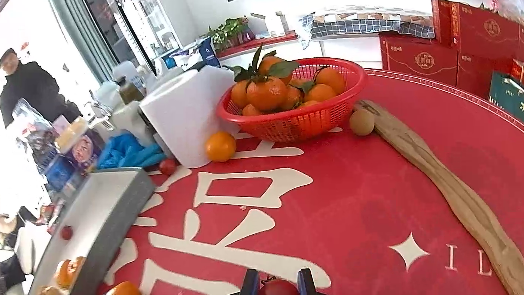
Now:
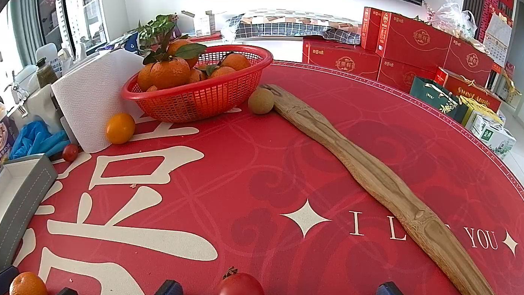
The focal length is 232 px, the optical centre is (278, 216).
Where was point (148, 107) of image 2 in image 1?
[249, 128]
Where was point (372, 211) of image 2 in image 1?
[466, 245]
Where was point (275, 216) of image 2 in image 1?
[383, 247]
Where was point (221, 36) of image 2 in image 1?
[296, 36]
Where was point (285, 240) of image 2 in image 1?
[391, 272]
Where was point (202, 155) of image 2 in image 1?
[311, 180]
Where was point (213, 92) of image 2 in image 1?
[317, 116]
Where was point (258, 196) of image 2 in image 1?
[368, 227]
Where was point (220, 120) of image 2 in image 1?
[323, 141]
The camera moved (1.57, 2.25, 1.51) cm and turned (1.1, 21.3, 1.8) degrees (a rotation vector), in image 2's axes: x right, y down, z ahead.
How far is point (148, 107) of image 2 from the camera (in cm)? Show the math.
Match in image 1: (249, 128)
Lens distortion: too large to triangulate
Depth by eye ≈ 17.7 cm
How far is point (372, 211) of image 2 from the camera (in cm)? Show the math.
Match in image 1: (466, 245)
Lens distortion: too large to triangulate
Depth by eye ≈ 14.3 cm
